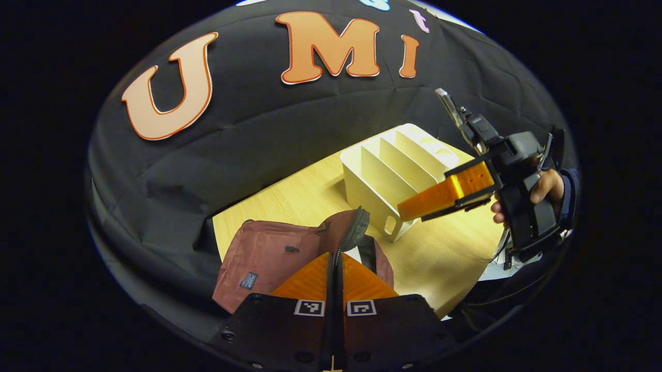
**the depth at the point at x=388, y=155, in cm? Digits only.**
49.3

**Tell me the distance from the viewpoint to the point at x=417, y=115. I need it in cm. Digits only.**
85.7

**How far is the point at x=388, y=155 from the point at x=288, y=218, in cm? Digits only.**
39.3

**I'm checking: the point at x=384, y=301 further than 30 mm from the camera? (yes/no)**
Yes

